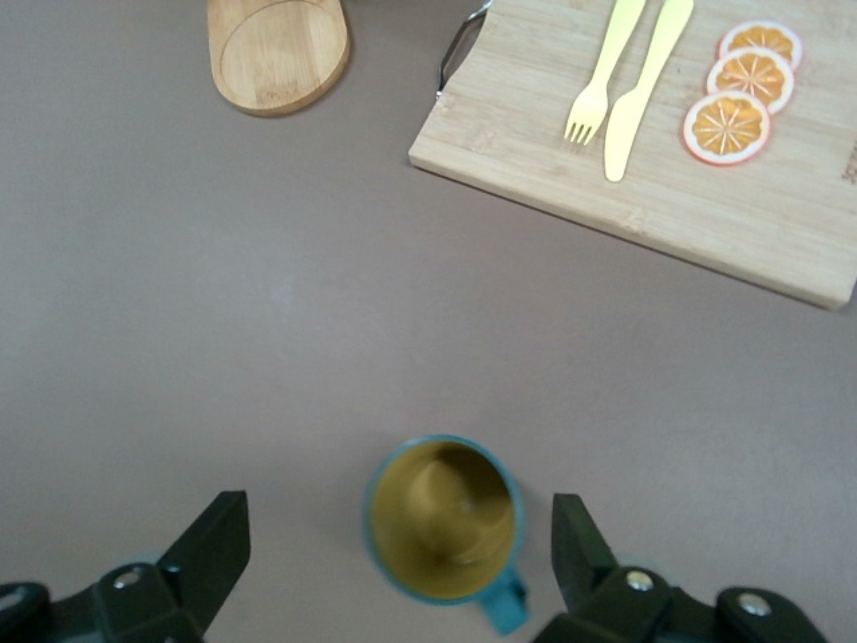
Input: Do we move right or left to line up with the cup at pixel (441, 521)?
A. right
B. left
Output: A
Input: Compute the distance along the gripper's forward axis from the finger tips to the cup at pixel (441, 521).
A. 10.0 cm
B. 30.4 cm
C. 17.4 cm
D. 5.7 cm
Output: C
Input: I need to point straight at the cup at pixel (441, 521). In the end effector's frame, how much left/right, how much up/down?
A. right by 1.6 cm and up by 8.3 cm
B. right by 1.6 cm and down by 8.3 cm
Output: B
